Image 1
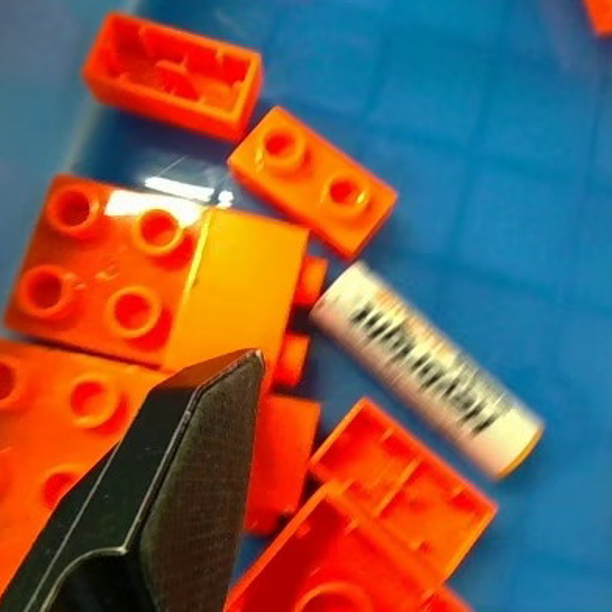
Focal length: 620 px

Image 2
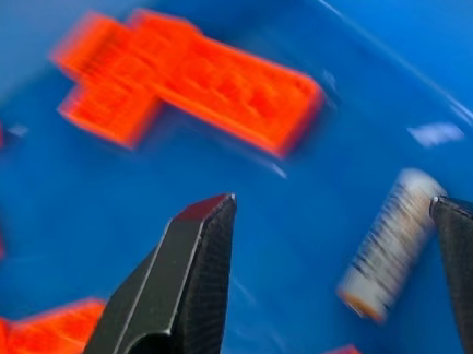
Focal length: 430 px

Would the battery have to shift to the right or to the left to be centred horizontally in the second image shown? Left
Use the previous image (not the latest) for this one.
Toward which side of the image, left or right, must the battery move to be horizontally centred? Left
